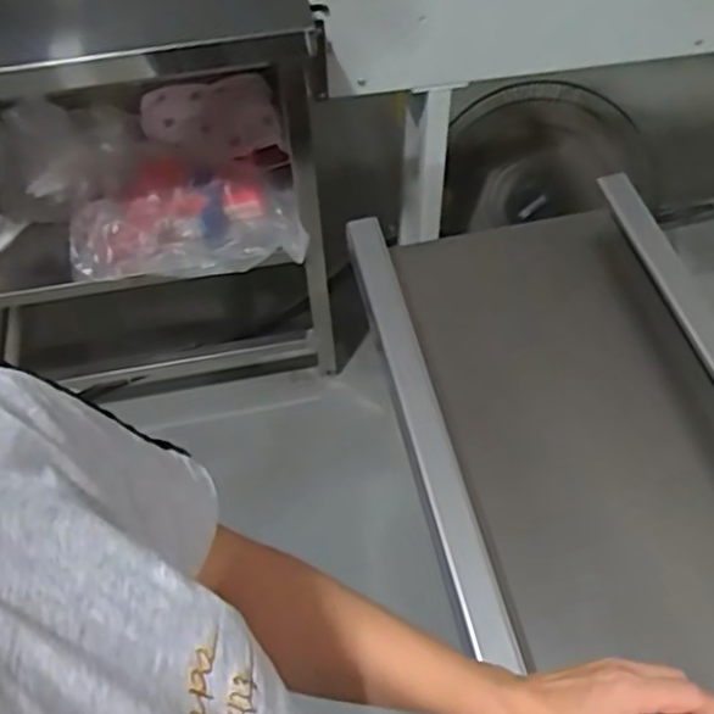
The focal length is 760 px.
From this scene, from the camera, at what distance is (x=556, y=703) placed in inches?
18.16

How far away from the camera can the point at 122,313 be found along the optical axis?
1823 mm

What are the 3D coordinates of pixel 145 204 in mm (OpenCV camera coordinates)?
(-389, -282, 1395)

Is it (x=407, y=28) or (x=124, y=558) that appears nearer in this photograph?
(x=124, y=558)

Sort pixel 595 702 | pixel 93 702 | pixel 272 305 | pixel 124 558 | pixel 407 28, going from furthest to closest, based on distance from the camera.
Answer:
pixel 272 305, pixel 407 28, pixel 595 702, pixel 124 558, pixel 93 702

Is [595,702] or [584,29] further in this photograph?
[584,29]

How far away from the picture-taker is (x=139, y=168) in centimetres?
140.6

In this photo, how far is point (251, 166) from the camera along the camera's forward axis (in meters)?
1.511

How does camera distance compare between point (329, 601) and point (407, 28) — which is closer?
point (329, 601)

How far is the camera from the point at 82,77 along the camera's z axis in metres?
1.050

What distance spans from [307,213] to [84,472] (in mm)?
1288

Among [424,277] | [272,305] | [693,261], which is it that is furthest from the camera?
[693,261]

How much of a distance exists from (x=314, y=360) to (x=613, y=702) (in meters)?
1.386

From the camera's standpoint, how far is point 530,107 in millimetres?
1590

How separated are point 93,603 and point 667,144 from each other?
218.9cm

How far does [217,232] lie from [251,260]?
0.084 metres

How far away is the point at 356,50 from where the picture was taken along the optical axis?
1.207 metres

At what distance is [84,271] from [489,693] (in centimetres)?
110.3

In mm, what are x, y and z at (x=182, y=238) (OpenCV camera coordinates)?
(-318, -216, 1377)

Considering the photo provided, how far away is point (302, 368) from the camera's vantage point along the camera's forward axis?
1.791 meters

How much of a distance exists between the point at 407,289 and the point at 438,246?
0.062 meters

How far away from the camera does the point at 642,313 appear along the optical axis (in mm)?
843

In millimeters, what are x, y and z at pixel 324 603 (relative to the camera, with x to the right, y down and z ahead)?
(-20, 152, 467)
